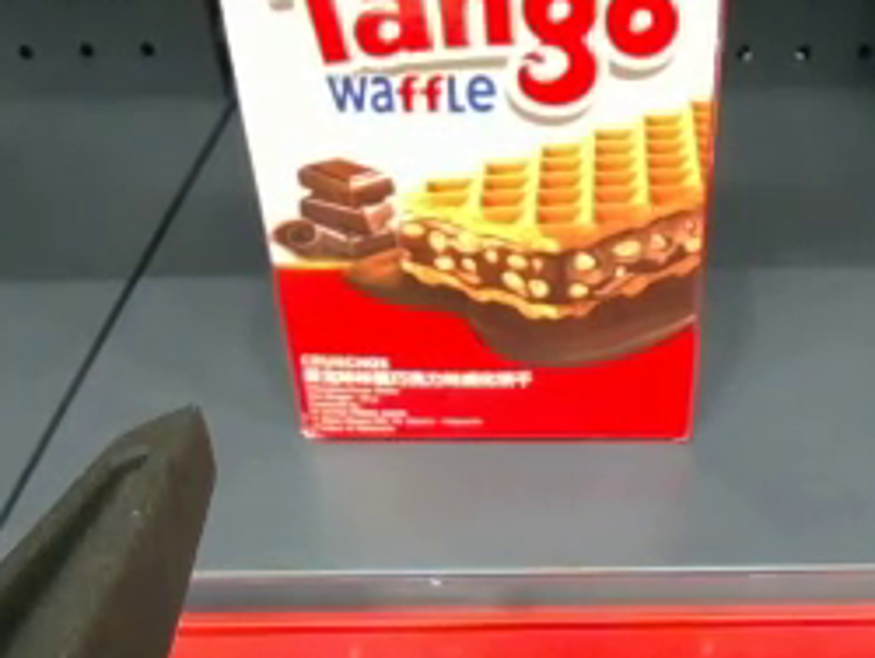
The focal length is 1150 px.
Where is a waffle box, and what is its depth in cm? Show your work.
Position in the image: (477, 141)
Endpoints: (250, 148), (712, 148)
Apparent size = 712 - 250 = 462 px
True size: about 10.5 cm
Depth = focal length * true size / apparent size = 1150 * 10.5 / 462 = 26.1 cm
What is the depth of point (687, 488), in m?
0.289
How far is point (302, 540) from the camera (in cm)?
27.2
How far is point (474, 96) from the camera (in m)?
0.252
